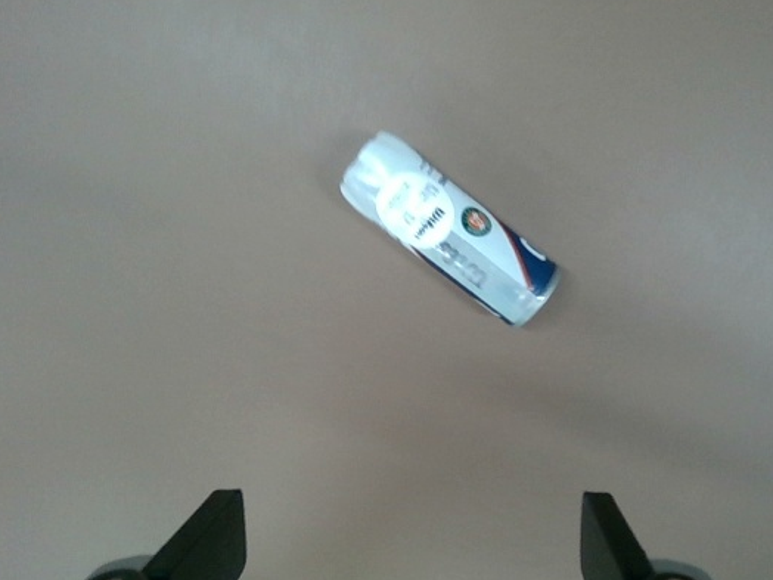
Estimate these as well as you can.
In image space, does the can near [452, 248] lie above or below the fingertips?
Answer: In the image, the can near [452, 248] is above the fingertips.
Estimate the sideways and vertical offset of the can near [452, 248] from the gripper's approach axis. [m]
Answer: You'd move 0.013 metres right and 0.085 metres up.
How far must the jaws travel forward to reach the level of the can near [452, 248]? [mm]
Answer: Approximately 362 millimetres.
